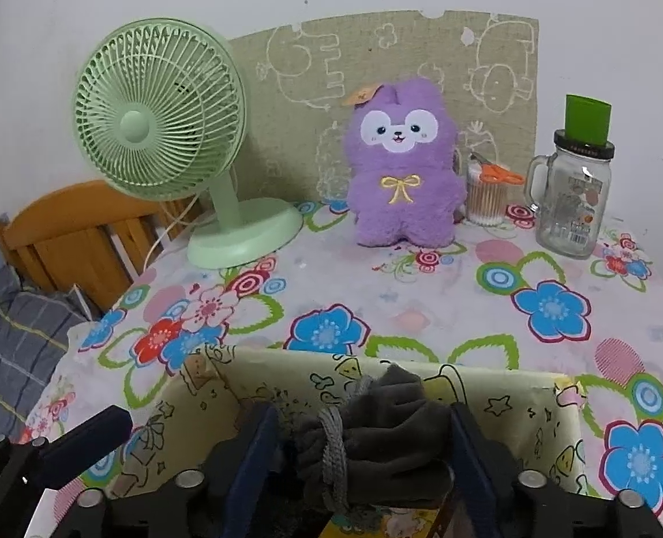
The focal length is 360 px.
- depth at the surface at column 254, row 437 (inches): 3.6
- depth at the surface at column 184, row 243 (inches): 21.0
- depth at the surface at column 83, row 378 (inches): 12.6
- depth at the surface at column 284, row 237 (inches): 18.4
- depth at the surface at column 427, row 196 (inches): 15.0
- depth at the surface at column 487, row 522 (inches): 2.4
